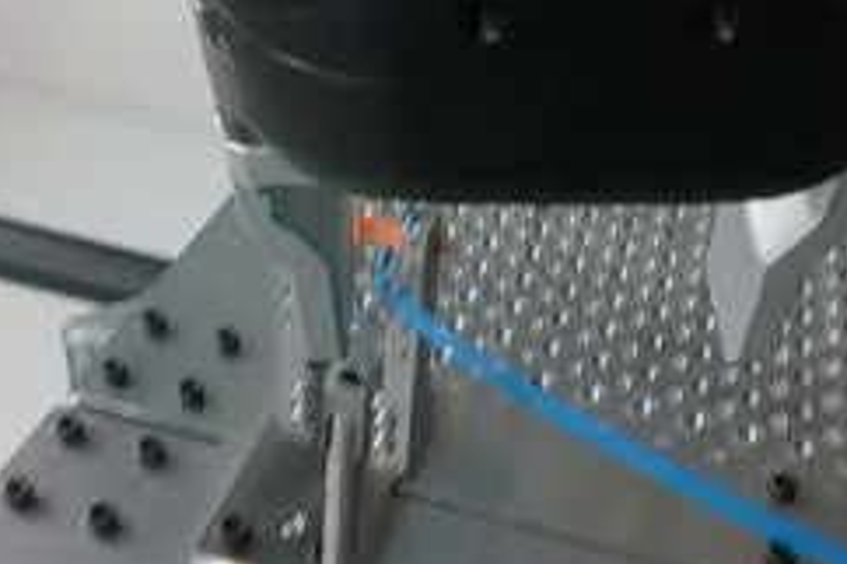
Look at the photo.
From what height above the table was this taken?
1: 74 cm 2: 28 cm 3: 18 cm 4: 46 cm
2
